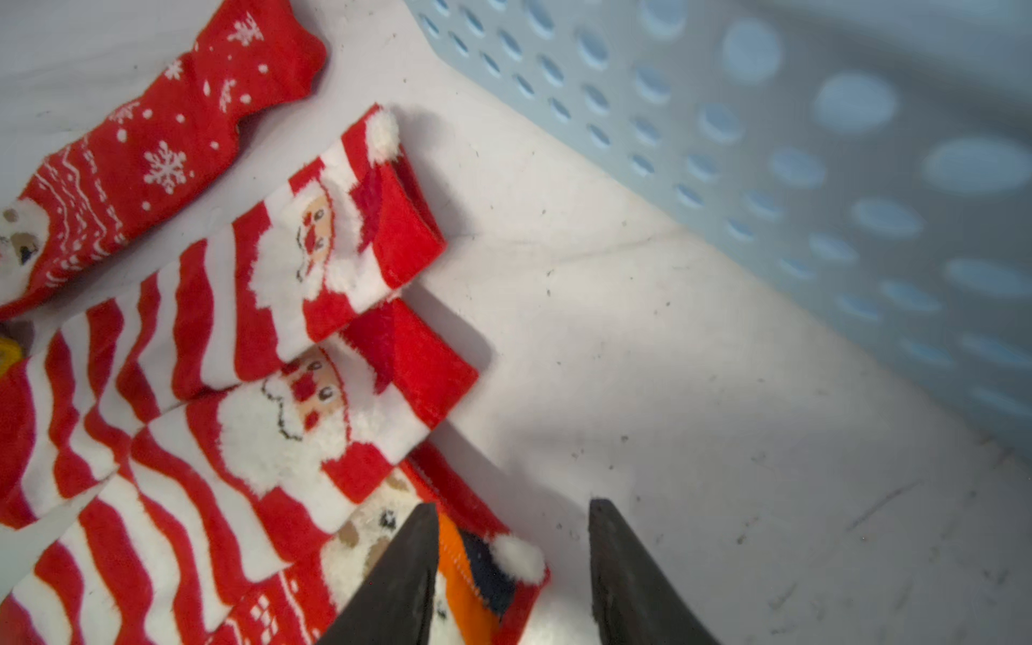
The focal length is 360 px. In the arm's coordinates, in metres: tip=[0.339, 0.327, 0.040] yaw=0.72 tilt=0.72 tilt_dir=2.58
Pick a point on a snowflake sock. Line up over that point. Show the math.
Snowflake sock: pixel (120, 180)
Where the gripper would land: (528, 500)
Gap right in the picture ≈ -0.209 m
Gap up in the picture ≈ 0.129 m
Picture right, in the arm's axes = (cos(yaw), sin(yaw)) = (cos(0.72), sin(0.72)) = (0.752, 0.659)
Picture up, in the arm's axes = (-sin(yaw), cos(yaw)) = (-0.659, 0.752)
Move = gap right * picture right + gap up * picture up = -0.209 * (0.752, 0.659) + 0.129 * (-0.659, 0.752) = (-0.242, -0.041) m
New position = tip + move = (0.339, 0.327) + (-0.242, -0.041) = (0.097, 0.286) m
Length of the move = sqrt((-0.242)^2 + (-0.041)^2) = 0.245 m
Lined up before moving (within 0.02 m)? 0.245 >= 0.02, so no
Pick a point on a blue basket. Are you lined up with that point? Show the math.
Blue basket: pixel (844, 173)
Where the gripper would land: (528, 500)
Gap right in the picture ≈ 0.065 m
Gap up in the picture ≈ 0.063 m
Picture right, in the arm's axes = (cos(yaw), sin(yaw)) = (cos(0.72), sin(0.72)) = (0.752, 0.659)
Picture up, in the arm's axes = (-sin(yaw), cos(yaw)) = (-0.659, 0.752)
Move = gap right * picture right + gap up * picture up = 0.065 * (0.752, 0.659) + 0.063 * (-0.659, 0.752) = (0.007, 0.090) m
New position = tip + move = (0.339, 0.327) + (0.007, 0.090) = (0.346, 0.417) m
Length of the move = sqrt(0.007^2 + 0.090^2) = 0.090 m
Lined up (within 0.02 m)? 0.090 >= 0.02, so no
